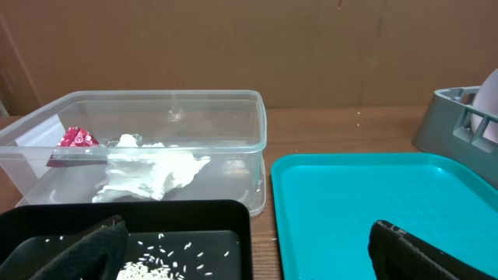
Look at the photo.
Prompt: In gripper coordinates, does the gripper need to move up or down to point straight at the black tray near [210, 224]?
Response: The gripper should go down.

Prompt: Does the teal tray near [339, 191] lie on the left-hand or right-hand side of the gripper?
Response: Right for the teal tray near [339, 191].

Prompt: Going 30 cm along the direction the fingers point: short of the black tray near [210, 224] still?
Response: no

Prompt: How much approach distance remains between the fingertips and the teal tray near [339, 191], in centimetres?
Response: 21.9 cm in the pointing direction.

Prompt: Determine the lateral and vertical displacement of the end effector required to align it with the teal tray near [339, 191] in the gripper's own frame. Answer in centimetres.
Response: It's 12.8 cm right and 15.1 cm down.

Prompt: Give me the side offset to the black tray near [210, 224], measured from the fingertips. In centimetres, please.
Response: Roughly 4.6 cm left.

